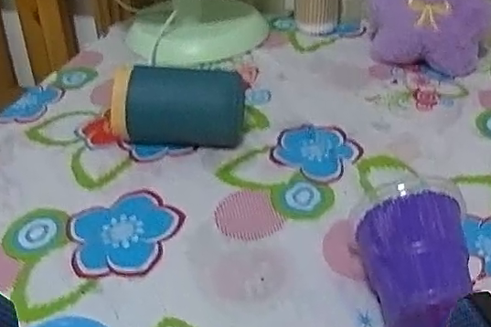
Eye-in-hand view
**Depth reading at the purple plush toy at pixel (x=431, y=9)? Report lengths in cm. Answer in JSON.**
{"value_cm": 55.3}

**Would the teal canister at pixel (x=156, y=104) make it through a 12 cm-wide passage? Answer in JSON.**
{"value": true}

**Which is closer: the purple cup at pixel (x=410, y=227), the teal canister at pixel (x=156, y=104)? Answer in JSON.**
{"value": "purple cup"}

**The teal canister at pixel (x=156, y=104) is how far from the purple plush toy at pixel (x=431, y=9)? Report lengths in cm. Answer in JSON.**
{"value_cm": 30.4}

**how long is the thing, the teal canister at pixel (x=156, y=104)
Report lengths in cm. Answer in JSON.**
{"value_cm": 11.3}

